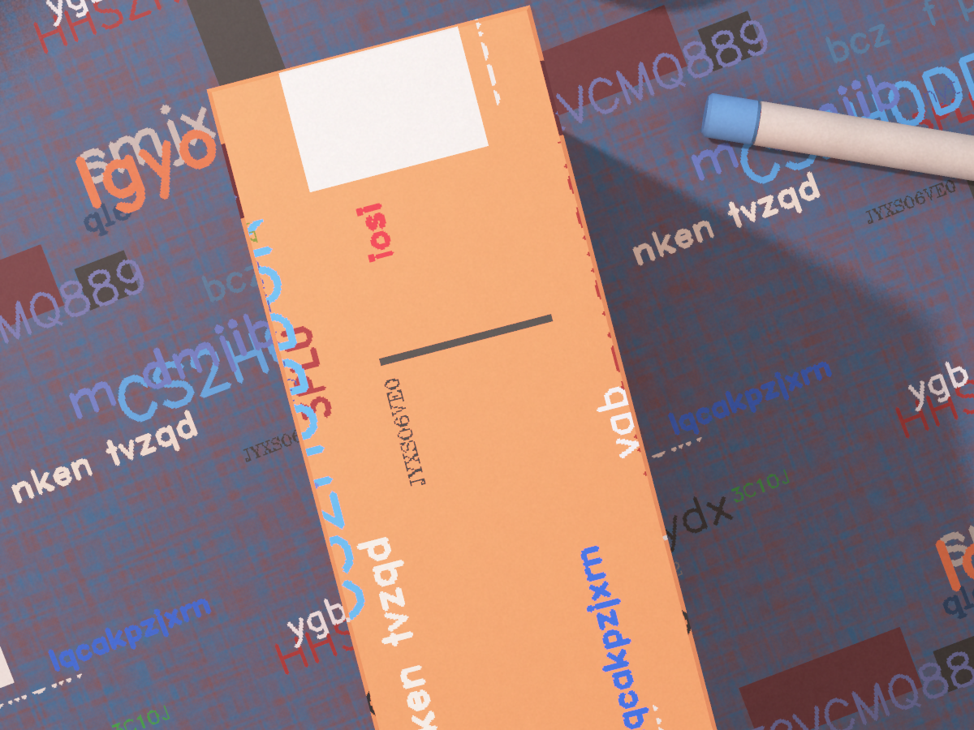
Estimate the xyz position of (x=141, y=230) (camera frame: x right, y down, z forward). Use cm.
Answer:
(-9.4, -3.6, 61.9)

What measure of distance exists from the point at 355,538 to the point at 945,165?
10.45 inches

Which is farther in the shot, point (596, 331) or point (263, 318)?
point (263, 318)

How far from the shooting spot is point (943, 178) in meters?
0.619

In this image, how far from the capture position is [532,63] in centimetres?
39.9

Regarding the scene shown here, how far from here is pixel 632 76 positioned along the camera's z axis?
2.027ft

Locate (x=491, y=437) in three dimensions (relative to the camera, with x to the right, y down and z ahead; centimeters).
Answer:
(0.1, 1.3, 40.1)

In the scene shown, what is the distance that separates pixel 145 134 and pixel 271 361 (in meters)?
0.070

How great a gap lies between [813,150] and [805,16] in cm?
3.8

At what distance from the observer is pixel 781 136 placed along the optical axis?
0.607 m

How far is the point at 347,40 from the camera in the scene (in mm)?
617

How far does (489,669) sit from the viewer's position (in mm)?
402

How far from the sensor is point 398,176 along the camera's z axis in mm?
400

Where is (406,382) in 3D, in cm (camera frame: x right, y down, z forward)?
(-1.4, 0.3, 40.1)

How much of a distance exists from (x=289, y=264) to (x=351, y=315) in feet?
0.046

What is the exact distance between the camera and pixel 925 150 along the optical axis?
0.606m

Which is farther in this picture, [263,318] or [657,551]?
[263,318]

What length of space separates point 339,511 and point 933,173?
26.7 centimetres

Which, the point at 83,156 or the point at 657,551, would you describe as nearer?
the point at 657,551

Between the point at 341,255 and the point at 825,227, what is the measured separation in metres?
0.249

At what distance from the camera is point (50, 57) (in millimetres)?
618
